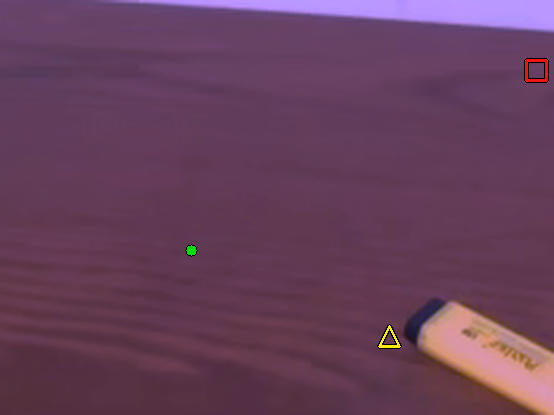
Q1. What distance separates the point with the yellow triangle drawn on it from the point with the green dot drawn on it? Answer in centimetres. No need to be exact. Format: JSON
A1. {"answer_cm": 10}

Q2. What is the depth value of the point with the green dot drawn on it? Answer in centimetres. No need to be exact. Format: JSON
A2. {"answer_cm": 40}

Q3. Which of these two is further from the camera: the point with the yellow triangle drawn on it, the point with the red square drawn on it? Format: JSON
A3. {"answer": "point with the red square drawn on it"}

